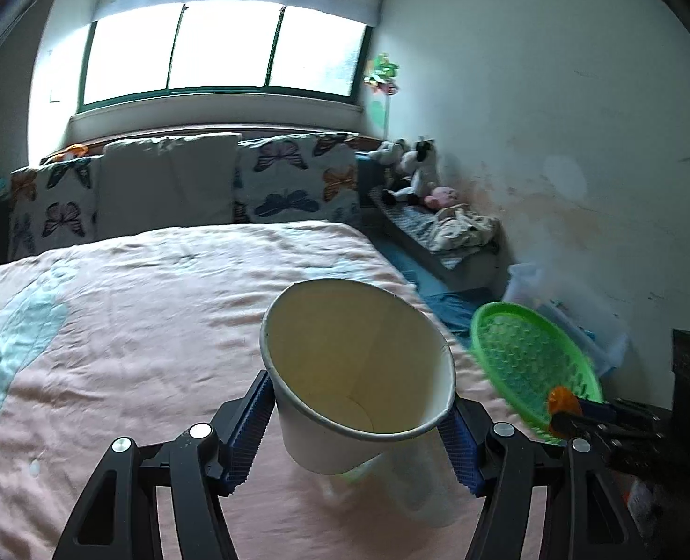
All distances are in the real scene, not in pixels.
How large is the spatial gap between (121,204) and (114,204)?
3.5cm

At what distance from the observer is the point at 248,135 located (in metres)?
1.33

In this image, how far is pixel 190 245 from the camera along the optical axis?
0.43 meters

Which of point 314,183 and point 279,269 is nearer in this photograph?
point 279,269

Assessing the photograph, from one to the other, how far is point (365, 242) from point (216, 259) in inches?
11.03

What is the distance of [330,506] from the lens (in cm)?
16.5

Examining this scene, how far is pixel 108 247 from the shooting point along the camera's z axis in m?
0.39

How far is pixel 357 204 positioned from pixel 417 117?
2.142 ft

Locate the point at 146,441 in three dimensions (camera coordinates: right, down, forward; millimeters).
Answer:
(-167, 130, 168)

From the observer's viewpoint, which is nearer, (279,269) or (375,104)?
(279,269)

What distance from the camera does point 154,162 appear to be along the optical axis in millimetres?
835

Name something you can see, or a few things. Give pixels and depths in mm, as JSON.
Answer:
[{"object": "white paper cup", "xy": [350, 376], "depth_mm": 139}, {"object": "pink bedspread", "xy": [140, 311], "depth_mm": 289}]

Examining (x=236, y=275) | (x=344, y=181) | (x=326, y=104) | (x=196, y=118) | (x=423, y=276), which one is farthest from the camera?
(x=326, y=104)

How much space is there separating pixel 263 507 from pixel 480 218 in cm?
120.8

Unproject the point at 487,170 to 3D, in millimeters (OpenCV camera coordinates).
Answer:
(613, -485, 1079)

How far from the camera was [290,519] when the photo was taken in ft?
0.49

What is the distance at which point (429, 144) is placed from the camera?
121.1 cm

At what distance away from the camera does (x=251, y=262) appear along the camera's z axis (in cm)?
42.2
